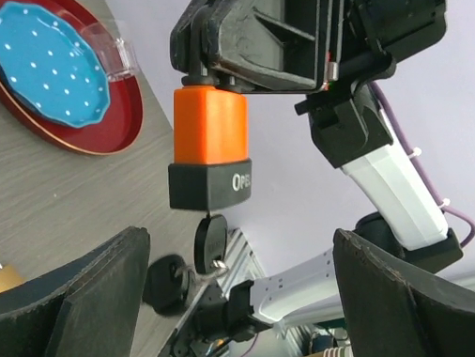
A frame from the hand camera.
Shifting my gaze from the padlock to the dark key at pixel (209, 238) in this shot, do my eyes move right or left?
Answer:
right
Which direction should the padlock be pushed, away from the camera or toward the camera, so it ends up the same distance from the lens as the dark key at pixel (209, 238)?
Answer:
toward the camera
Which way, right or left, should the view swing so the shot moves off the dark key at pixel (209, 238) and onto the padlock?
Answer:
left
